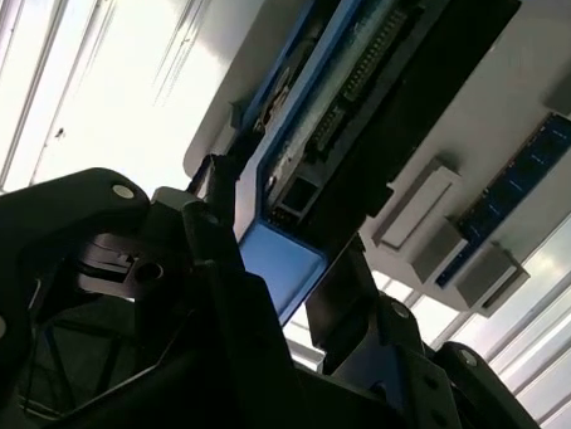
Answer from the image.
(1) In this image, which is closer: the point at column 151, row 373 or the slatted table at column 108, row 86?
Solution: The point at column 151, row 373
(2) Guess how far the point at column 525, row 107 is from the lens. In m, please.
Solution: 0.271 m
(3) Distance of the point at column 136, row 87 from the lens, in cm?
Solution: 25.9 cm
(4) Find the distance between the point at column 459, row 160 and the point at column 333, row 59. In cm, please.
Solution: 17.1 cm
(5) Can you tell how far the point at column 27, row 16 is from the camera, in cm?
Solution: 24.0 cm
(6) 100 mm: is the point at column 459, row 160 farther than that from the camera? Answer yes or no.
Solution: Yes
